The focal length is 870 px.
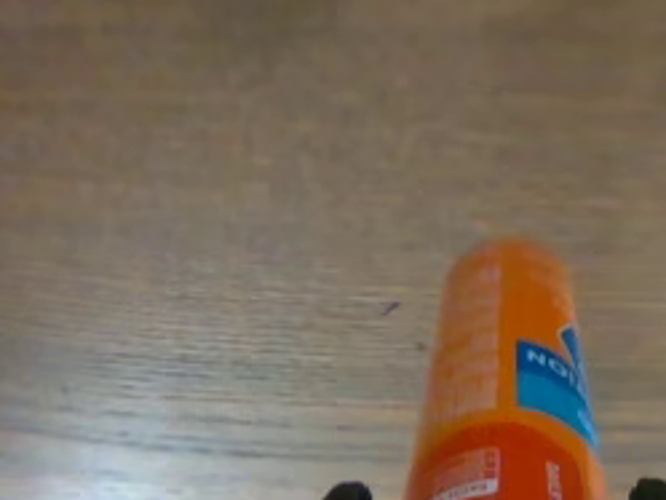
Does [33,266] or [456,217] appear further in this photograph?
[33,266]

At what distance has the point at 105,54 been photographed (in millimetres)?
268

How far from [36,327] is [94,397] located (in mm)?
29

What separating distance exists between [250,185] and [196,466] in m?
0.098

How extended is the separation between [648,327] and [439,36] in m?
0.106

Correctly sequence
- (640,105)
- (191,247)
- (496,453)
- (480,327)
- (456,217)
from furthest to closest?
(191,247) → (456,217) → (640,105) → (480,327) → (496,453)

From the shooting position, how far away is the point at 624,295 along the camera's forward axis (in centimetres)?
25.0

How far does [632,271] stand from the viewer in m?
0.247

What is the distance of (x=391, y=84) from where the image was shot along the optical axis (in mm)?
249

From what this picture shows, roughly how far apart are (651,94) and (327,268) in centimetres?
10.9

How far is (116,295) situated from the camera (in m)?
0.290

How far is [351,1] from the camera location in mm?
245

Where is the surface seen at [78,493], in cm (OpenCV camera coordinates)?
(-8.2, 8.1, 31.6)

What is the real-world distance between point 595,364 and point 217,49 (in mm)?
146

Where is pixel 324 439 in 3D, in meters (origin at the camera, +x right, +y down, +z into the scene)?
(-0.001, 0.061, 0.288)

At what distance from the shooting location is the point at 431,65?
24.5cm

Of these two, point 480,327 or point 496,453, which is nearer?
point 496,453

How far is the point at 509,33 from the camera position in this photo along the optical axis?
23.7cm

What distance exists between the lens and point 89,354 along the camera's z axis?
0.979ft

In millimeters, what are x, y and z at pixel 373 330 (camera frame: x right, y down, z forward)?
(14, 25, 273)

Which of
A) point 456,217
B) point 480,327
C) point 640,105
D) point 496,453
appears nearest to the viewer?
point 496,453

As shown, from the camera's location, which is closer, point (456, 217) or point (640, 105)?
point (640, 105)

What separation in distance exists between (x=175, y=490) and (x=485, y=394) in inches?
8.09
